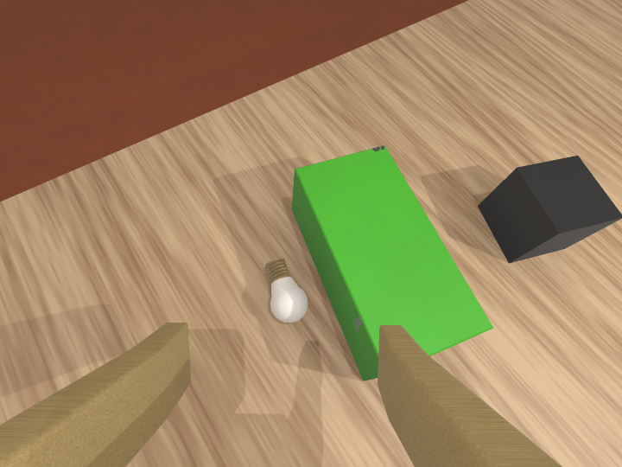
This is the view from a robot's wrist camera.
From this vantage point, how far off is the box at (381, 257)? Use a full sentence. The image puts the box at (381, 257) at a depth of 18.8cm.
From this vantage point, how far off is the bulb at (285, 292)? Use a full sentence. The image puts the bulb at (285, 292) at a depth of 20.5cm.
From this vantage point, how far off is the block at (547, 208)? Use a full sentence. The image puts the block at (547, 208) at a depth of 21.4cm.
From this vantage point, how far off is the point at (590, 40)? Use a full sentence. The image puts the point at (590, 40) at a depth of 38.5cm.
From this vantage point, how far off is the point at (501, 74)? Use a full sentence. The image puts the point at (501, 74) at a depth of 34.5cm.
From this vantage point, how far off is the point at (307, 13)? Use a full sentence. The image puts the point at (307, 13) at a depth of 147.1cm.
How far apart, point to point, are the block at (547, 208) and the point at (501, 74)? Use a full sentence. In the real scene, the block at (547, 208) and the point at (501, 74) are separated by 20.1cm, point to point.
